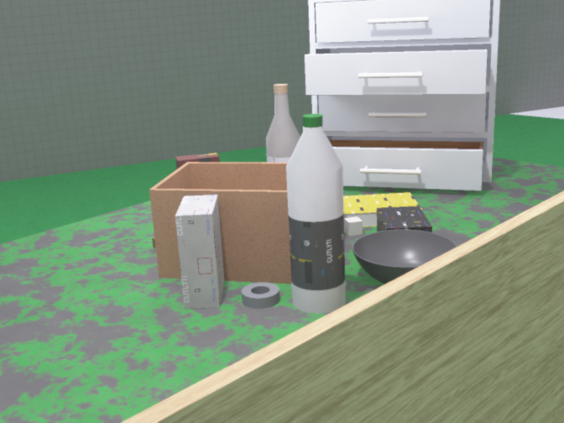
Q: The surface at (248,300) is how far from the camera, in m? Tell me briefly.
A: I'd estimate 1.13 m.
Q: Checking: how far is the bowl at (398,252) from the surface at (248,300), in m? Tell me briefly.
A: Estimated: 0.31 m.
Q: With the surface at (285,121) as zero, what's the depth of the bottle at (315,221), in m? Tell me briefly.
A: Depth difference is -0.42 m.
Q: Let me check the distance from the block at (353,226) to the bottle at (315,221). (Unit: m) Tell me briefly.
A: 0.39 m or so.
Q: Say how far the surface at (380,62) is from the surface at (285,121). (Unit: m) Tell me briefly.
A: Looks like 0.30 m.
